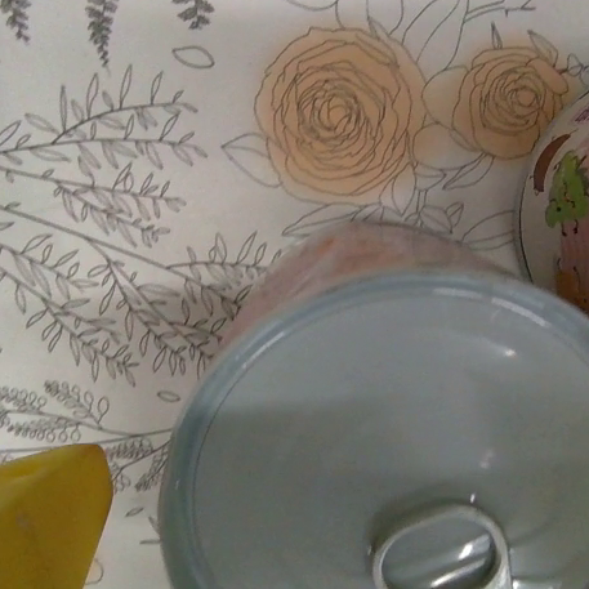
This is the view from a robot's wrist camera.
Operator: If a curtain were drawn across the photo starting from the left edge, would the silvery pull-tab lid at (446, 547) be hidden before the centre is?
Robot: no
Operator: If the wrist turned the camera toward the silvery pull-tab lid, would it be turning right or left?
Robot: right
